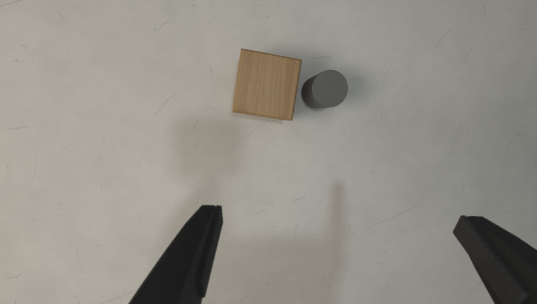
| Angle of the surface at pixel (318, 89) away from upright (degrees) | 90 |
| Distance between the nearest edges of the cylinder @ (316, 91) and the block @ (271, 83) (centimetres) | 1.4 |
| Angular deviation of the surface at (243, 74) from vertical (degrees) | 90 |
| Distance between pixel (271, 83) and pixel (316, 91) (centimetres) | 4.1 |
